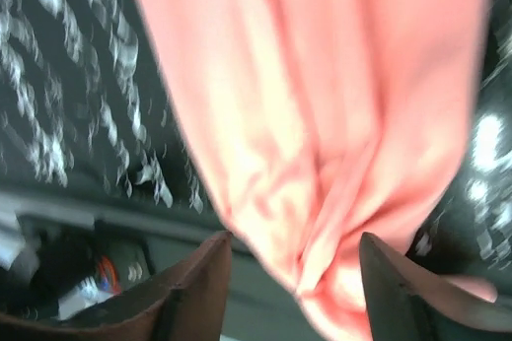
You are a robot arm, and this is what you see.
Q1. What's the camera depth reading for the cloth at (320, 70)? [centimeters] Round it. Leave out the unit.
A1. 24

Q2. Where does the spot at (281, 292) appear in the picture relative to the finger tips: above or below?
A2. below

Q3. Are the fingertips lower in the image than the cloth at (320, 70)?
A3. yes

